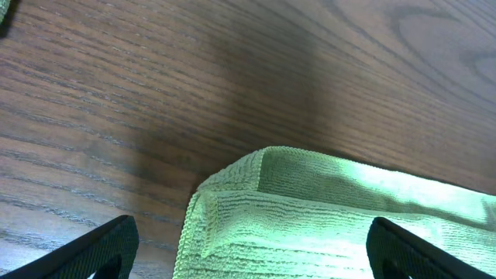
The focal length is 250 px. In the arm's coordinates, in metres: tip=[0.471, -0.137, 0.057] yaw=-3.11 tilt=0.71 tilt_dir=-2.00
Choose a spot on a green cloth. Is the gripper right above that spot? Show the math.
Green cloth: at (315, 194)
Where the gripper would land: (218, 214)
Error right in the picture ≈ 0.074 m
Error up in the picture ≈ 0.010 m
Picture right, in the arm's axes = (cos(yaw), sin(yaw)) = (cos(-3.11), sin(-3.11)) = (-1.000, -0.032)
Picture up, in the arm's axes = (-sin(yaw), cos(yaw)) = (0.032, -1.000)
Move = error right · picture right + error up · picture up = 0.074 · (-1.000, -0.032) + 0.010 · (0.032, -1.000) = (-0.074, -0.012) m
Goal = tip + move = (0.471, -0.137) + (-0.074, -0.012) = (0.397, -0.149) m
Length of the move = √((-0.074)² + (-0.012)²) = 0.075 m
Lined up (within 0.02 m)? 0.075 ≥ 0.02, so no
